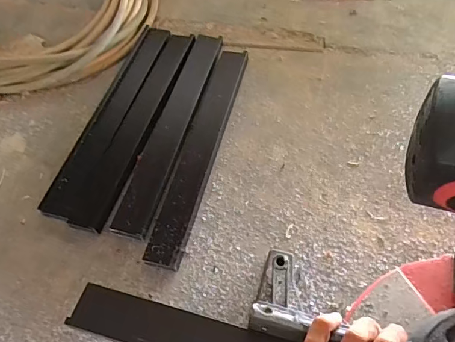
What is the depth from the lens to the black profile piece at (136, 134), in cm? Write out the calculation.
Opposite edges: (177, 36), (82, 228)
Actual size across the view ≈ 33.2 cm
Size in pixels = √((177 - 82)² + (228 - 36)²) = 214 px
Focal length ≈ 430 px
Depth = focal length × actual size / size in pixels = 430 × 33.2 / 214 = 66.7 cm
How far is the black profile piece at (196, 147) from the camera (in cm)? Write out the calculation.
Opposite edges: (234, 52), (160, 265)
Actual size across the view ≈ 33.1 cm
Size in pixels = √((234 - 160)² + (265 - 52)²) = 225 px
Depth = focal length × actual size / size in pixels = 430 × 33.1 / 225 = 63.3 cm
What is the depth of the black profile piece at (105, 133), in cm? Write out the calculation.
Opposite edges: (158, 29), (51, 215)
Actual size across the view ≈ 34.3 cm
Size in pixels = √((158 - 51)² + (215 - 29)²) = 215 px
Depth = focal length × actual size / size in pixels = 430 × 34.3 / 215 = 68.6 cm
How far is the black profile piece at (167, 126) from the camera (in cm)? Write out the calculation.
Opposite edges: (209, 37), (126, 235)
Actual size across the view ≈ 32.8 cm
Size in pixels = √((209 - 126)² + (235 - 37)²) = 215 px
Depth = focal length × actual size / size in pixels = 430 × 32.8 / 215 = 65.6 cm
